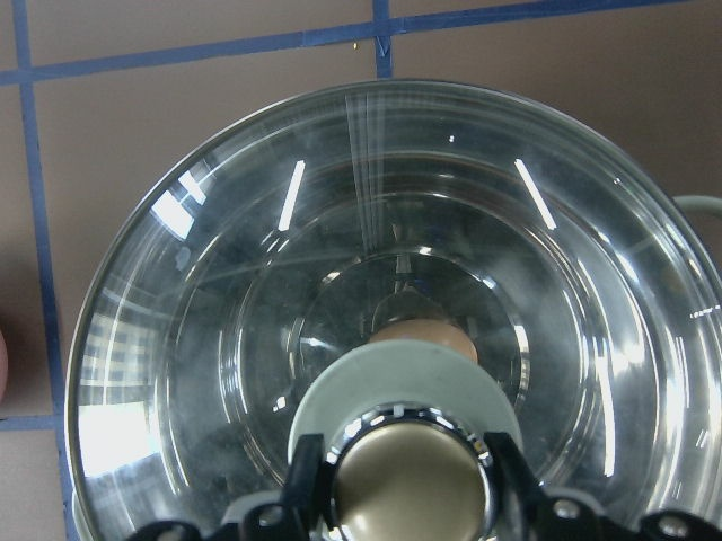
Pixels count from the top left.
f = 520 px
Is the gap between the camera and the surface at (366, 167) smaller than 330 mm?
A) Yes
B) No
A)
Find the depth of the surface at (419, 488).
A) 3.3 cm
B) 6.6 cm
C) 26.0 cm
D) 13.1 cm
D)
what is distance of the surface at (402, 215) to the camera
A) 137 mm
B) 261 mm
B)
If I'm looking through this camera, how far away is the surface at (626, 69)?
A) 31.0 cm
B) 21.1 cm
A)
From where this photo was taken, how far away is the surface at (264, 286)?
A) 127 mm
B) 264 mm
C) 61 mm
B)
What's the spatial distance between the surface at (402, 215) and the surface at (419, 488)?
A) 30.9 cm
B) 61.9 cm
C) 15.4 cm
C)
